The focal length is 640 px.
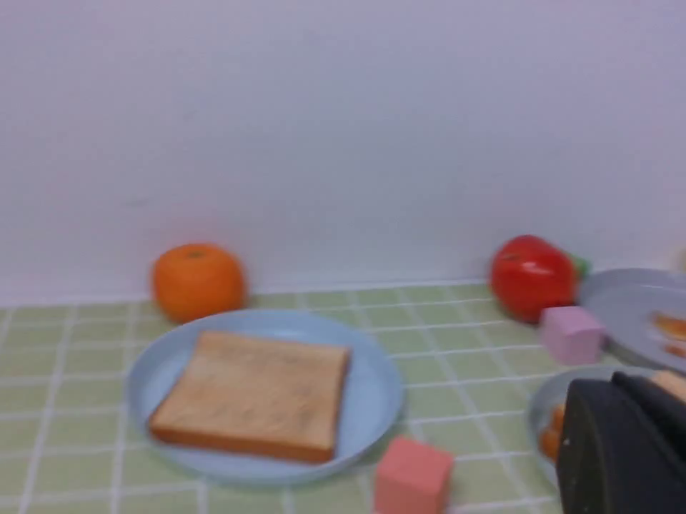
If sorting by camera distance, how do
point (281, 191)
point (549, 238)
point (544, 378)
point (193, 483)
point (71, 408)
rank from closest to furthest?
point (193, 483) → point (71, 408) → point (544, 378) → point (281, 191) → point (549, 238)

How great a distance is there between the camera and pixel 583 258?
61.9 centimetres

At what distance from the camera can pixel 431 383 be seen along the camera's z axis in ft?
1.566

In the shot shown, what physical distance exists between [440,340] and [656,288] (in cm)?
25.2

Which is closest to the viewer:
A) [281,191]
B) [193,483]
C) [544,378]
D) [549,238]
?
[193,483]

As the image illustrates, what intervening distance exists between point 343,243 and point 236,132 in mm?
143

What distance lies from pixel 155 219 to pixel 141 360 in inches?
6.25

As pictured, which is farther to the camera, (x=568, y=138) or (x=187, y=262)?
(x=568, y=138)

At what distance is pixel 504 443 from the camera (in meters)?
0.424

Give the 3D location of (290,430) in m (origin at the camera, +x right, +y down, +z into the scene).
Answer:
(-0.032, 0.106, 0.394)

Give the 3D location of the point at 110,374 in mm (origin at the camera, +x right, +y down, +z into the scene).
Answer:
(-164, 83, 462)

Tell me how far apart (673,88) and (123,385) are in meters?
0.539

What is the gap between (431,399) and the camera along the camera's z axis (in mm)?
460

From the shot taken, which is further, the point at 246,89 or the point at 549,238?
the point at 549,238

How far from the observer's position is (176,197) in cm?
55.5

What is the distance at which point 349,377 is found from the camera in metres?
0.468

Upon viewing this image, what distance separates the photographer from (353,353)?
493mm

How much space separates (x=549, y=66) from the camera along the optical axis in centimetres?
56.5

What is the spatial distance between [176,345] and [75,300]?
0.130m

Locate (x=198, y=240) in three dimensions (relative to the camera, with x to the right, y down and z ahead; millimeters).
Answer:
(-128, -15, 575)

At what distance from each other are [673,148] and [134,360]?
528 millimetres

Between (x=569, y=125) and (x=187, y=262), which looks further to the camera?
(x=569, y=125)

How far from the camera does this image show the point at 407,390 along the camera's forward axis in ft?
1.530
